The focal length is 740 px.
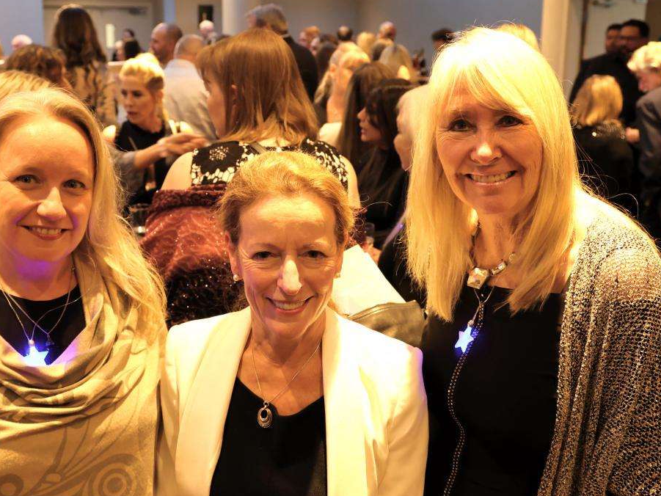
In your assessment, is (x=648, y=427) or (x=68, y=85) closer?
(x=648, y=427)

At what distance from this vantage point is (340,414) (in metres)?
1.46

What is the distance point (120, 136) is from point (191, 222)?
2.00 meters

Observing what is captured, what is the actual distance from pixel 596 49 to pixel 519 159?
8.46m

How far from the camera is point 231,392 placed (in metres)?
1.50

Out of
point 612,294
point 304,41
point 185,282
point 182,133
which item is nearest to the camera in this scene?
point 612,294

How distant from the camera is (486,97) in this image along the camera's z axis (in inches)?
53.7

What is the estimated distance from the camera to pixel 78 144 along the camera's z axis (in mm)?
1438

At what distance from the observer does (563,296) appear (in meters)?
1.40

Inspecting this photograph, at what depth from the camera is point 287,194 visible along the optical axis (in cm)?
143

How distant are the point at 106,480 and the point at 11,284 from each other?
0.43m

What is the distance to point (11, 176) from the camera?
1373 mm

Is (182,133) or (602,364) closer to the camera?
(602,364)

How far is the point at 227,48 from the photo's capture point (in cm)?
251

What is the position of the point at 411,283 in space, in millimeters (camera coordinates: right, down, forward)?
(220, 97, 2065)

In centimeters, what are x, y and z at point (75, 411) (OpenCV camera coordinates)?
(-48, 31, 137)

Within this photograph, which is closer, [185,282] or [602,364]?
[602,364]

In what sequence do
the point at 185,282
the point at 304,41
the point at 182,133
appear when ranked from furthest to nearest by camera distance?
the point at 304,41 > the point at 182,133 > the point at 185,282

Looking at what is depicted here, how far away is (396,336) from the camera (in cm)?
178

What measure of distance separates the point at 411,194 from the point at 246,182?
1.29 feet

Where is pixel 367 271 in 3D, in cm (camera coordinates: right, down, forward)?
(9, 6, 195)

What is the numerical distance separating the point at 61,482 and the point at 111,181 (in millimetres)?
608

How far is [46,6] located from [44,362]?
16651mm
